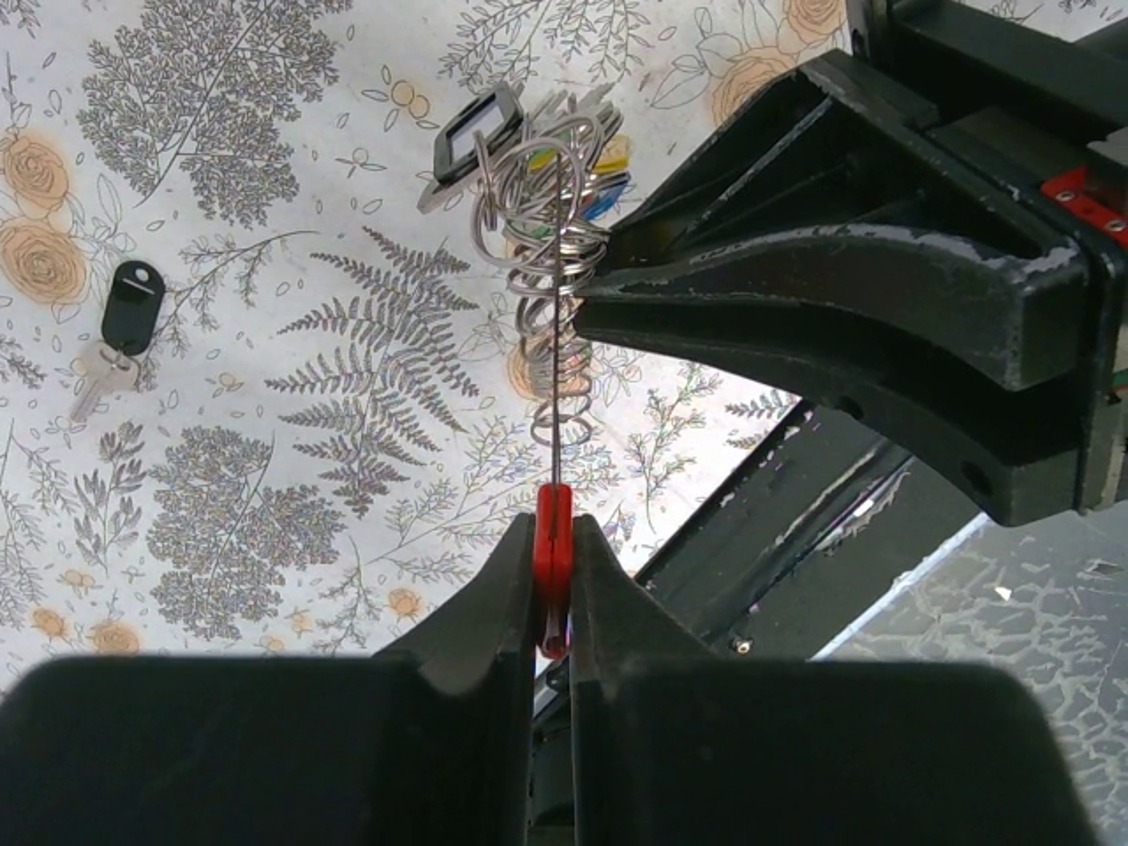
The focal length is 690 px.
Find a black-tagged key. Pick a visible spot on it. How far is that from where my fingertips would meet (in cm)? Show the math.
Where the fingertips would meet: at (551, 518), depth ≈ 14.9 cm
Black-tagged key: at (129, 305), depth ≈ 31.6 cm
Forward = object depth − fingertip depth = 31.6 − 14.9 = 16.7 cm
Right of the fingertips ≈ -20.1 cm
Down from the fingertips ≈ -7.8 cm
Total distance = √(forward² + right² + down²) = √(16.7² + (-20.1)² + (-7.8)²) = 27.3 cm
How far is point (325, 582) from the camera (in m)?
0.40
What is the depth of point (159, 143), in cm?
28.5
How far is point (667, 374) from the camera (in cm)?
33.6
